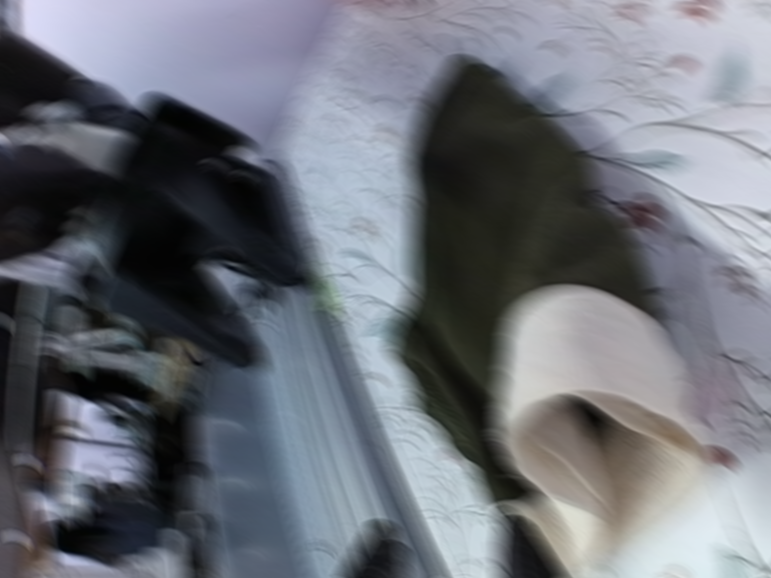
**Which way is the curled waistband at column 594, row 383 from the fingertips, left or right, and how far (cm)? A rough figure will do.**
3 cm right

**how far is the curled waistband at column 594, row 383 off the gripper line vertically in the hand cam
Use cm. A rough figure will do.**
3 cm up

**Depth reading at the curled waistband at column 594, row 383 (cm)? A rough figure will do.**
10 cm

